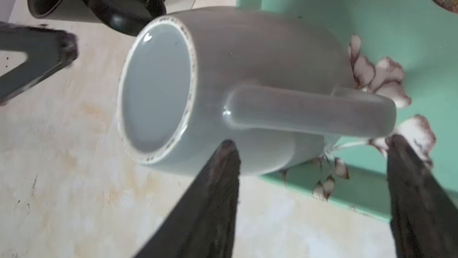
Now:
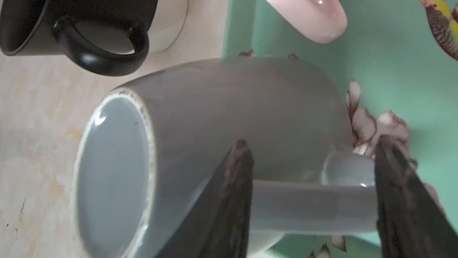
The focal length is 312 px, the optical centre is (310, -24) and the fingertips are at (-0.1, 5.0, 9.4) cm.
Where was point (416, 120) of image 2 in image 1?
[410, 62]
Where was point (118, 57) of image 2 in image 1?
[141, 18]
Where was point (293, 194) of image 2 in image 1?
[304, 102]
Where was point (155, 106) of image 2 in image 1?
[194, 27]
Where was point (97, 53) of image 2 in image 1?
[124, 14]
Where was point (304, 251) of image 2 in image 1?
[312, 180]
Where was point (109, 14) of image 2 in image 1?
out of view
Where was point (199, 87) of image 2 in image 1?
[227, 19]
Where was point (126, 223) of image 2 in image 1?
[171, 115]
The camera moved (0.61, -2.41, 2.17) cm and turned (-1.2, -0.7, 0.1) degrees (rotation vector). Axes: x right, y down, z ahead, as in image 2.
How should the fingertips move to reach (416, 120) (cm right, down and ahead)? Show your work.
Match in image 1: (410, 62)
Lens distortion: small
Corrected for the turn = (410, 62) rotated by (1.2, 0.7, -0.1) degrees = (414, 55)
Disparity in y = 55 - 120 = -65 px
Pixels from centre = 55 - (-24) = 79 px
Depth = (focal length * move down - pixels from centre * move ahead) / disparity = (312 * (-2.41) - 79 * 2.17) / (-65) = (-751.92 - 171.43) / (-65) = -923.35 / (-65) = 14.2 cm
Right of the camera ≈ 4.8 cm
Down from the camera ≈ 6.2 cm
From the fingertips = (right, down, depth) - fingertips = (4.8, 6.2, 14.2) - (-0.1, 5.0, 9.4) = (4.9, 1.2, 4.8) cm
Would closing now pinch that exact spot? no
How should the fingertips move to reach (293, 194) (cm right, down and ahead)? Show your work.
Match in image 1: (304, 102)
Lens distortion: small
Corrected for the turn = (304, 102) rotated by (1.2, 0.7, -0.1) degrees = (308, 94)
Disparity in y = 94 - 194 = -100 px
Pixels from centre = 94 - (-24) = 118 px
Depth = (focal length * move down - pixels from centre * move ahead) / disparity = (312 * (-2.41) - 118 * 2.17) / (-100) = (-751.92 - 256.06) / (-100) = -1007.98 / (-100) = 10.1 cm
Right of the camera ≈ -0.5 cm
Down from the camera ≈ 6.6 cm
From the fingertips = (right, down, depth) - fingertips = (-0.5, 6.6, 10.1) - (-0.1, 5.0, 9.4) = (-0.4, 1.6, 0.7) cm
Would closing now pinch that exact spot? maybe
